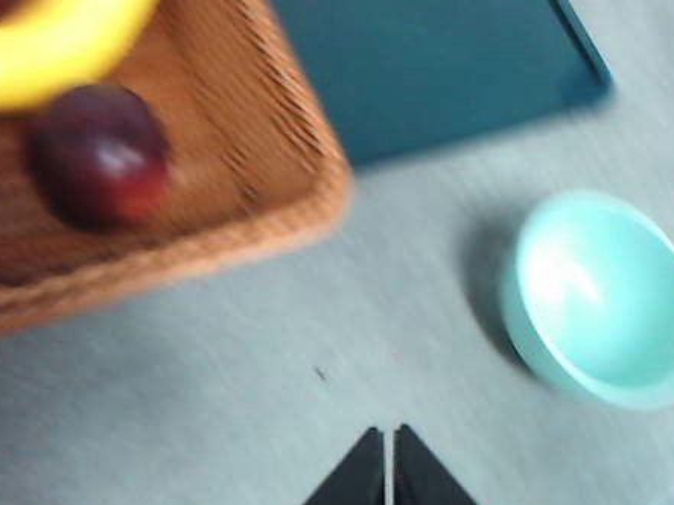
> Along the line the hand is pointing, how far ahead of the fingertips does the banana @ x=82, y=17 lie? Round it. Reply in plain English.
Ignoring sideways offset, the banana @ x=82, y=17 is ahead of the fingertips along the gripper's axis by 23 centimeters.
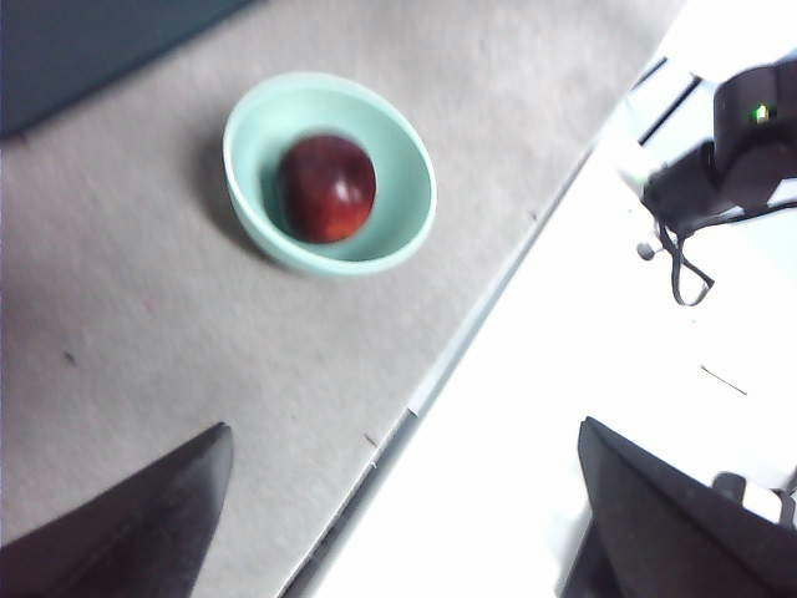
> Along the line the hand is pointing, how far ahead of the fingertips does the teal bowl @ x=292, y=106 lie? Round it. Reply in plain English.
Ignoring sideways offset, the teal bowl @ x=292, y=106 is ahead of the fingertips along the gripper's axis by 25 centimeters.
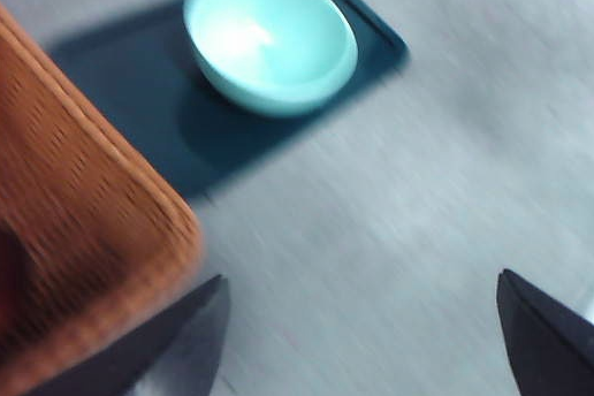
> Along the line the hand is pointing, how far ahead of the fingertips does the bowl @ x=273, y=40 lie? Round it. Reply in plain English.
Ignoring sideways offset, the bowl @ x=273, y=40 is ahead of the fingertips along the gripper's axis by 34 centimeters.
